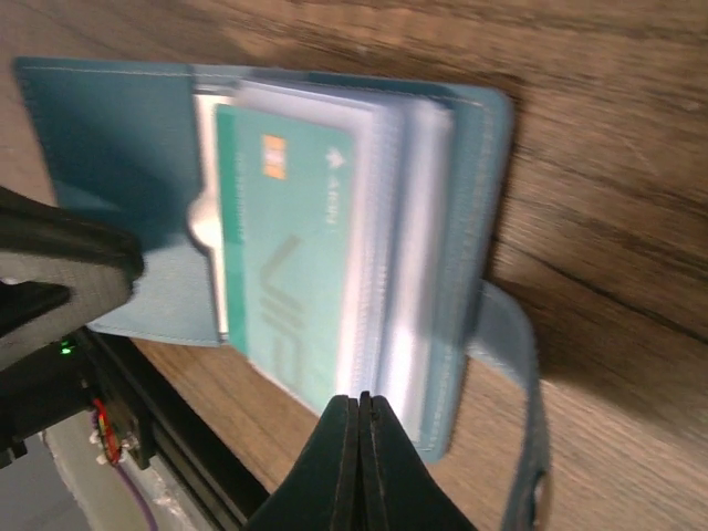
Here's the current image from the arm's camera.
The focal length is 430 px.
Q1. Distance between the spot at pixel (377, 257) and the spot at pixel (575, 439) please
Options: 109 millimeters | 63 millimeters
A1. 63 millimeters

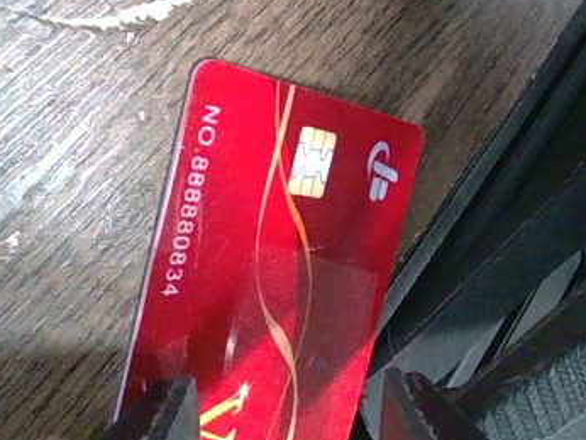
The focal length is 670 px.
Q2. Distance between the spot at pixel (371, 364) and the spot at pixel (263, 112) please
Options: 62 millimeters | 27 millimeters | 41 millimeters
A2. 62 millimeters

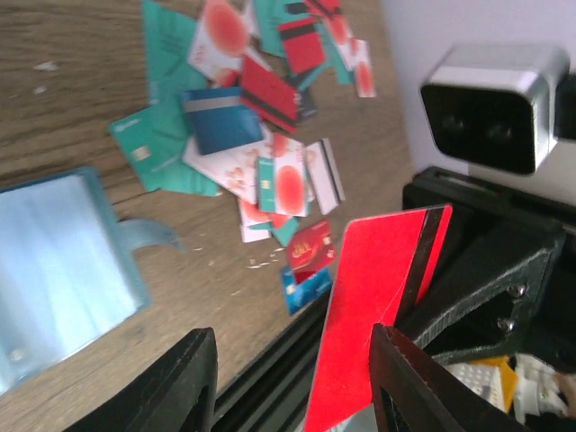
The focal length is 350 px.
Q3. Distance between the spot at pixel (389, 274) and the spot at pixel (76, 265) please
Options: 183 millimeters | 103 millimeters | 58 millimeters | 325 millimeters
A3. 183 millimeters

